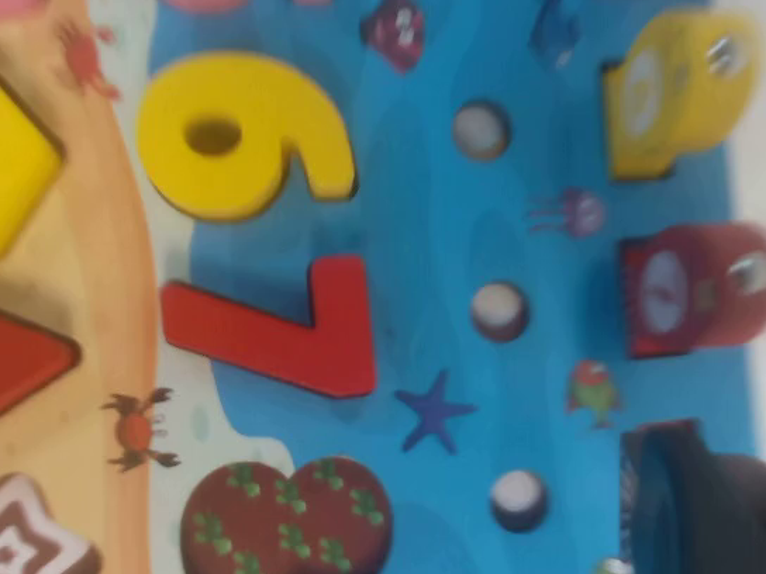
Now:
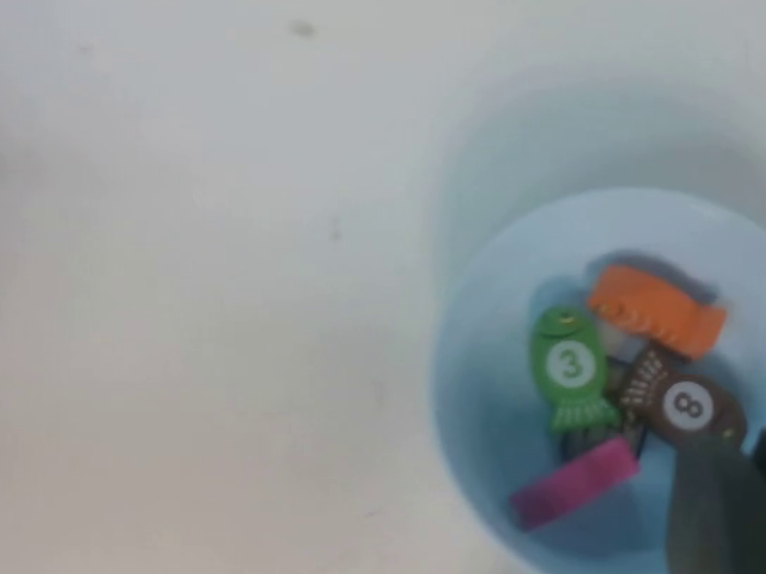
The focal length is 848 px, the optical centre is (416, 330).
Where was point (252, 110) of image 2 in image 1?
out of view
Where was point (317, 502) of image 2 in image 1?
out of view
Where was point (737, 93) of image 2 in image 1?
out of view
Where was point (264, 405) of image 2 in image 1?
out of view
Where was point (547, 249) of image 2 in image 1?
out of view
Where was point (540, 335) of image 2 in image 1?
out of view
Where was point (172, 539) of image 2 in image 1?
out of view
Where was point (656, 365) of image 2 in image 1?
out of view
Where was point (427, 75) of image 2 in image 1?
out of view
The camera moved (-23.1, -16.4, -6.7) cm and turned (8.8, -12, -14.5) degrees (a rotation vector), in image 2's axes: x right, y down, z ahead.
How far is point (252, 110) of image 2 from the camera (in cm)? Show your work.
Same point in image 1: out of view, so can't triangulate
Depth by eye ≈ 32.3 cm
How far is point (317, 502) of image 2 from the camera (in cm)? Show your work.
Same point in image 1: out of view, so can't triangulate
Depth by eye ≈ 28.7 cm
